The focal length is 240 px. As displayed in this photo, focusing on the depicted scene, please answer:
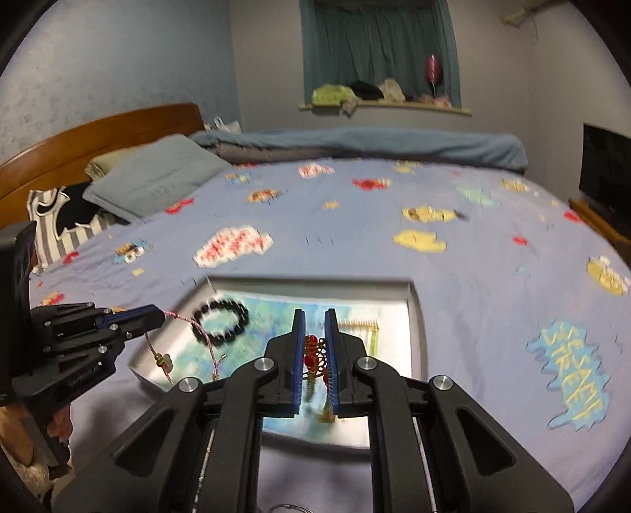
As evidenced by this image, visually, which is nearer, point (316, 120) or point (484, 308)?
point (484, 308)

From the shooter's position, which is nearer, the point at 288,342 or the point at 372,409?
the point at 372,409

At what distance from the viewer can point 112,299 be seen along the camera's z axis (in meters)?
0.353

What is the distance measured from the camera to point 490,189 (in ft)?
2.023

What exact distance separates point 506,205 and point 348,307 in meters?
0.570

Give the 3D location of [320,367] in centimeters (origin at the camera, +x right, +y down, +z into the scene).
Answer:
(0.5, 6.5, 13.6)

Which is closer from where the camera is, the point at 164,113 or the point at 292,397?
the point at 292,397

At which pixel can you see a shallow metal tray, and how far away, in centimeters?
[418, 339], 20.3 centimeters

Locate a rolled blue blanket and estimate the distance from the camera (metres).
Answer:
[355, 144], 1.040 metres

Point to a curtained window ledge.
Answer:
[383, 105]

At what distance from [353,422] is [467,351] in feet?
0.449

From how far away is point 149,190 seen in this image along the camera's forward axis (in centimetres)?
75.1

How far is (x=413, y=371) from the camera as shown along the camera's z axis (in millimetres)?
190

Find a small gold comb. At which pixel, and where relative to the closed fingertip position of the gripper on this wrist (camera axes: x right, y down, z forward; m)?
(361, 324), offset (0.055, 0.037, 0.134)

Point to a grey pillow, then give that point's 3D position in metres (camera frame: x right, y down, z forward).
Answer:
[154, 178], at (-0.650, -0.333, 0.810)

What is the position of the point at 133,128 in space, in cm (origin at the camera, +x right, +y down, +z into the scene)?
(-105.5, -77.2, 98.4)

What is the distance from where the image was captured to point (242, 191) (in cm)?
79.8

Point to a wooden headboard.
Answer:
(99,130)

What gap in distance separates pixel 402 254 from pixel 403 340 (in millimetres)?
180

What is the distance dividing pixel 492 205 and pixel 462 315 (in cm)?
45.7

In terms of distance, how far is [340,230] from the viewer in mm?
478

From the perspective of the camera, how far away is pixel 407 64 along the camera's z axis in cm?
187.9

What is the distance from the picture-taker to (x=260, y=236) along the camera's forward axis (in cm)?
49.5
